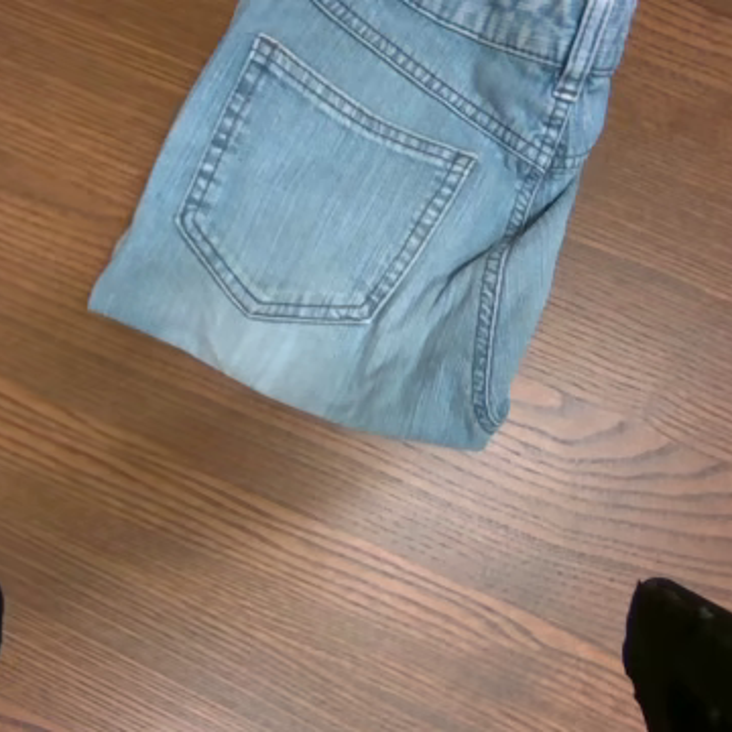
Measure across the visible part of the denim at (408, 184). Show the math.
Physical size: about 20.9 cm
Edges: (184, 107), (562, 238)
Apparent size = sqrt((562 - 184)^2 + (238 - 107)^2) = 400 px
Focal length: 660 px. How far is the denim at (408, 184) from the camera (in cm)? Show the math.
Depth = focal length * physical size / apparent size = 660 * 20.9 / 400 = 34.5 cm
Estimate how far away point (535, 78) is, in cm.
33.8
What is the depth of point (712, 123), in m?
0.39
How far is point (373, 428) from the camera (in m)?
0.35
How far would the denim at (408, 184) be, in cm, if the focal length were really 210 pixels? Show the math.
Depth = focal length * physical size / apparent size = 210 * 20.9 / 400 = 11.0 cm
